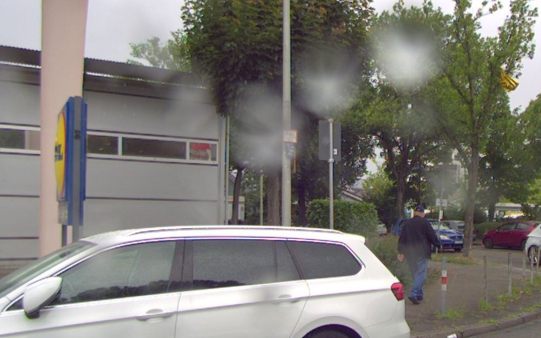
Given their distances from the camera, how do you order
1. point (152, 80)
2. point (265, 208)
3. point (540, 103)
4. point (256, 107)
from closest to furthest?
point (256, 107) → point (265, 208) → point (152, 80) → point (540, 103)

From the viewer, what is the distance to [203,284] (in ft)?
13.0

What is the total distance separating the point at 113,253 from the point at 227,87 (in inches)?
261

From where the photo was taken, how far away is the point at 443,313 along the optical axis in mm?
7974

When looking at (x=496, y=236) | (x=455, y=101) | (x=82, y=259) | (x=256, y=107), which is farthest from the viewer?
(x=496, y=236)

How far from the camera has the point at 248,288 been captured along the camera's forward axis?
4176 mm

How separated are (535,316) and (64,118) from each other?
7533mm

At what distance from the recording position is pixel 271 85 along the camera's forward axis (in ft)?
33.5

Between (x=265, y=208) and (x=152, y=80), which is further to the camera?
(x=152, y=80)

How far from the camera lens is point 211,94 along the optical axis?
1171 centimetres

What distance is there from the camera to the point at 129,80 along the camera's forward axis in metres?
15.8

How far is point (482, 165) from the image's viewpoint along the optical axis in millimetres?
35492

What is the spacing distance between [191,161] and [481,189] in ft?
88.1

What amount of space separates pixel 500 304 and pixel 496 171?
29.1 metres

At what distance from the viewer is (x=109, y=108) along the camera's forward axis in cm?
1555

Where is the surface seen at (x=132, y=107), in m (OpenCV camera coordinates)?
(-3.70, -1.59, 15.77)

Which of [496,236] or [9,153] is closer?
[9,153]

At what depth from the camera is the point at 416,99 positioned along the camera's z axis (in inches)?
720

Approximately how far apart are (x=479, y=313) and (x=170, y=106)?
1077 centimetres

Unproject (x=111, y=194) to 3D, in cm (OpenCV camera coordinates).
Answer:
(-422, 69, 1540)

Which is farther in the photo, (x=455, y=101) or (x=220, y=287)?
(x=455, y=101)

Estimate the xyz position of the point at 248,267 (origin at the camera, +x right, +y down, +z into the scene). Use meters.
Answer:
(-0.16, 0.73, 4.30)

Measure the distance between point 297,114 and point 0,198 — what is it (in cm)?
827
